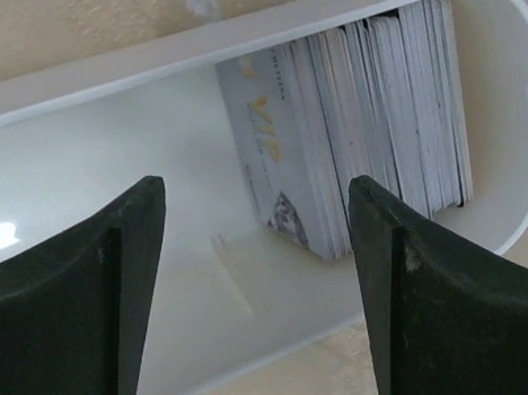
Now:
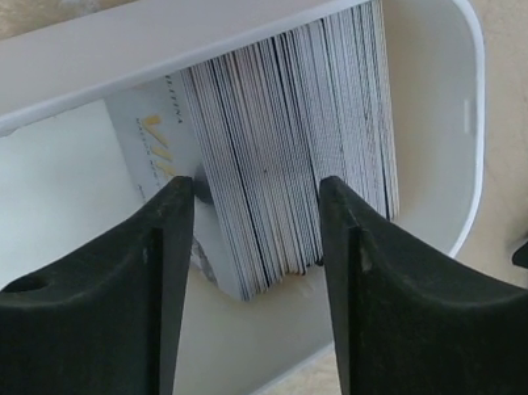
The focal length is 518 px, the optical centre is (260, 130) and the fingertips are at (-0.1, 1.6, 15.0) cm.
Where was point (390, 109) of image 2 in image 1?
[461, 98]
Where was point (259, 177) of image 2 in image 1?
[346, 148]
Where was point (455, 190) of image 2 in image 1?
[522, 175]
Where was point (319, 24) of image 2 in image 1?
[395, 18]
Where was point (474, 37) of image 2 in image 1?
out of view
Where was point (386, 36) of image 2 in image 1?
[456, 35]
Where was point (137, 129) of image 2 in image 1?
[247, 112]
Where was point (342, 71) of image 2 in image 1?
[416, 61]
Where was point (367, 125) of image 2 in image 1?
[439, 110]
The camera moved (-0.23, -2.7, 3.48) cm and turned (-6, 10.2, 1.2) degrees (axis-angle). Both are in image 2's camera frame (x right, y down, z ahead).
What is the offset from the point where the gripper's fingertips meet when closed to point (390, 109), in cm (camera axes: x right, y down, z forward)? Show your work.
In image 1: (461, 98)
Lens distortion: small
Without the rotation = (461, 98) rotated by (6, -10.2, -1.2) degrees = (361, 43)
Disparity in y = 43 - 109 = -66 px
Pixels from centre = 43 - 130 = -87 px
Depth = (focal length · move down - pixels from centre · move ahead) / disparity = (518 · (-2.7) - (-87) · 3.48) / (-66) = (-1398.6 - (-302.76)) / (-66) = -1095.84 / (-66) = 16.6 cm
Right of the camera = (x - centre x) · depth / focal length = (390 - 260) · 16.6 / 518 = 4.2 cm
Down from the camera = (y - centre y) · depth / focal length = (109 - 130) · 16.6 / 518 = -0.7 cm
From the fingertips = (right, down, depth) - fingertips = (4.2, -0.7, 16.6) - (-0.1, 1.6, 15.0) = (4.3, -2.3, 1.6) cm
Is that point where the fingertips would close? no
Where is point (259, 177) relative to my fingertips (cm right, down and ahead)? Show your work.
In image 1: (346, 148)
Lens distortion: small
Without the rotation = (346, 148) rotated by (6, -10.2, -1.2) degrees = (253, 93)
Disparity in y = 93 - 177 = -84 px
Pixels from centre = 93 - 130 = -37 px
Depth = (focal length · move down - pixels from centre · move ahead) / disparity = (518 · (-2.7) - (-37) · 3.48) / (-84) = (-1398.6 - (-128.76)) / (-84) = -1269.84 / (-84) = 15.1 cm
Right of the camera = (x - centre x) · depth / focal length = (259 - 260) · 15.1 / 518 = 0.0 cm
Down from the camera = (y - centre y) · depth / focal length = (177 - 130) · 15.1 / 518 = 1.4 cm
From the fingertips = (right, down, depth) - fingertips = (0.0, 1.4, 15.1) - (-0.1, 1.6, 15.0) = (0.1, -0.2, 0.1) cm
Is that point where the fingertips would close? yes
